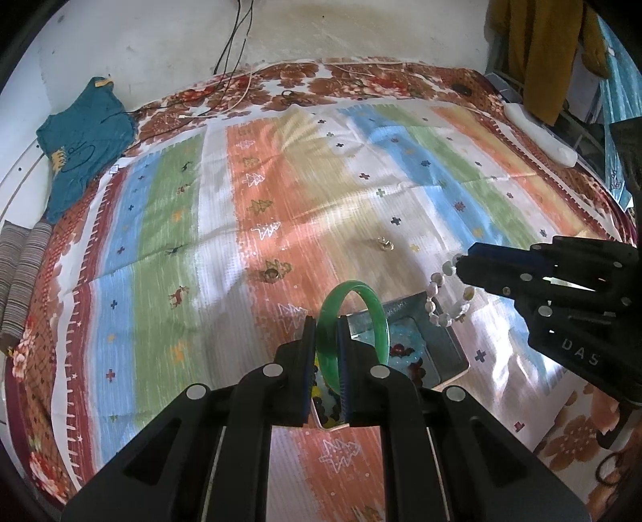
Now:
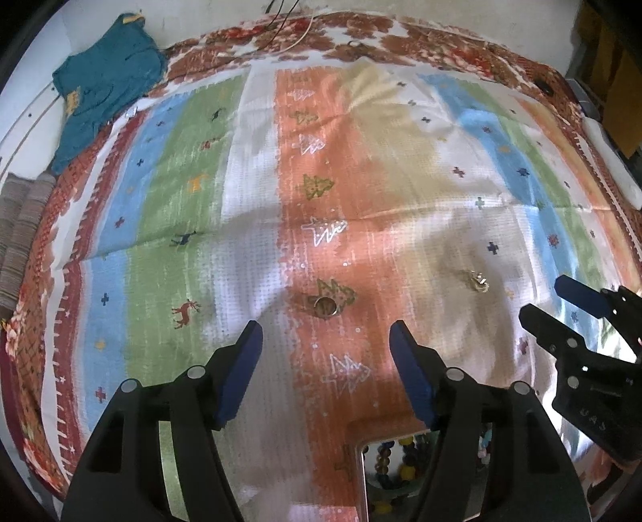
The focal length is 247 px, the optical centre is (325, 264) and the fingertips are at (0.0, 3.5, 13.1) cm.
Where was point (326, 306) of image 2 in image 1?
[272, 273]
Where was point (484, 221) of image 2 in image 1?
[386, 204]
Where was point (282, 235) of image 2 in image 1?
[239, 235]
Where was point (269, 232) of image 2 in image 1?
[230, 235]
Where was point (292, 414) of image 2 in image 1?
[255, 346]
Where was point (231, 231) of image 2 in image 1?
[206, 240]
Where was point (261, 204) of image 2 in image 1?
[224, 223]
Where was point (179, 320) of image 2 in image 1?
[174, 302]
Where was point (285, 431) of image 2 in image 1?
[251, 359]
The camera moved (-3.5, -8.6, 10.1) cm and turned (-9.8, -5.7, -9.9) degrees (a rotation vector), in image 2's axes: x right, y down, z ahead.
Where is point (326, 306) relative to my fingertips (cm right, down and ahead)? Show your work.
In image 1: (272, 273)
Lens distortion: small
With the camera's turn undone = (272, 273) rotated by (9.8, 5.7, 9.9) degrees = (300, 224)
Parallax in y = 224 - 306 = -82 px
Pixels from centre = 224 - 264 = -40 px
Depth = (focal length × move down - pixels from centre × move ahead) / parallax = (247 × (-8.6) - (-40) × 10.1) / (-82) = (-2124.2 - (-404)) / (-82) = -1720.2 / (-82) = 21.0 cm
Right of the camera = (x - centre x) × depth / focal length = (326 - 325) × 21.0 / 247 = 0.1 cm
Down from the camera = (y - centre y) × depth / focal length = (306 - 264) × 21.0 / 247 = 3.6 cm
Offset = (right, down, depth) - fingertips = (0.1, 3.6, 21.0) - (0.0, 3.5, 13.1) = (0.1, 0.1, 7.9) cm
Would closing now pinch that exact spot? no
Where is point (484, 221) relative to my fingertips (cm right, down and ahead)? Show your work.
In image 1: (386, 204)
Lens distortion: too large to triangulate
Estimated depth ≈ 24.7 cm
Right of the camera ≈ 19.0 cm
Down from the camera ≈ -5.2 cm
Offset = (right, down, depth) - fingertips = (19.0, -5.2, 24.7) - (0.0, 3.5, 13.1) = (19.0, -8.7, 11.6) cm
Would closing now pinch that exact spot? no
